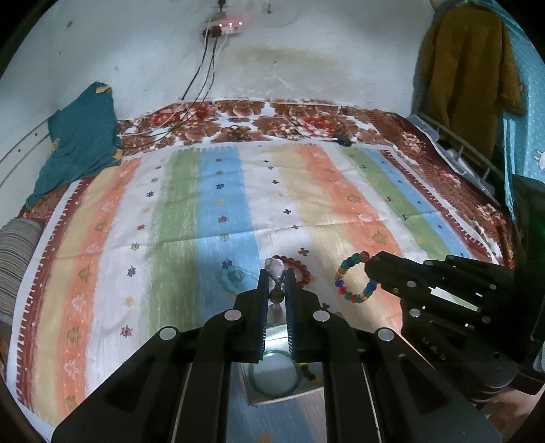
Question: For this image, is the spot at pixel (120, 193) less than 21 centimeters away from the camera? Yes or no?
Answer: no

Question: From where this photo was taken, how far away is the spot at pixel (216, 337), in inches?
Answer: 2.4 inches

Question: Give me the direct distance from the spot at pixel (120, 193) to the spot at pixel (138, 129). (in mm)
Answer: 430 millimeters

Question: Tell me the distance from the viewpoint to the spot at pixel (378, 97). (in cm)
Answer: 93.3 centimeters

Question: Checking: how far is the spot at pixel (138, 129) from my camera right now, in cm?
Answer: 68.5 centimeters

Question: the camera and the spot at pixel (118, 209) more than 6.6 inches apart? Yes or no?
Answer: yes

